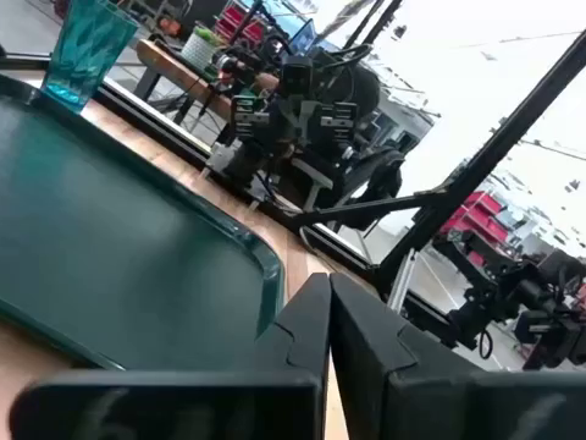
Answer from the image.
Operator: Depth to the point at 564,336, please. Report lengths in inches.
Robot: 28.7
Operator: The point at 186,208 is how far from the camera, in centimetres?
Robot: 57.1
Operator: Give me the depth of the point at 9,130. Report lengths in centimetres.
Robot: 44.7
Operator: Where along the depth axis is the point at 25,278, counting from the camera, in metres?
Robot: 0.293
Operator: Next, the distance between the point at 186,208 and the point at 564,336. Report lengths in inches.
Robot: 28.4
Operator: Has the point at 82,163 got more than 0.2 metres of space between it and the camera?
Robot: Yes.
